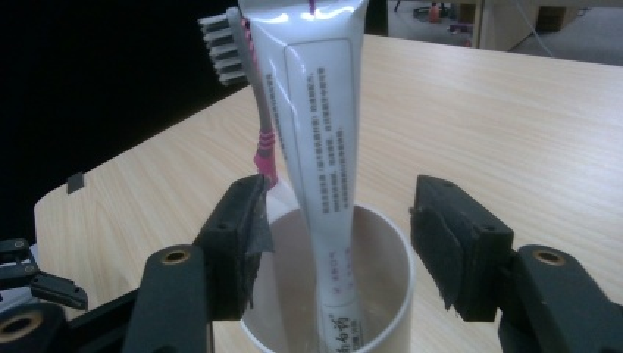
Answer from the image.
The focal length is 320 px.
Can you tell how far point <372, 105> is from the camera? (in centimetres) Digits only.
40.7
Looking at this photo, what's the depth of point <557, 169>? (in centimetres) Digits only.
26.6
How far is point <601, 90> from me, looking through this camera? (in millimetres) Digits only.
332
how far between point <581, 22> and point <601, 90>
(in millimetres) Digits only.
2069
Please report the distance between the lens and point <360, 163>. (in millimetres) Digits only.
326
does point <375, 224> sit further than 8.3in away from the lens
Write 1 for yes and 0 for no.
0
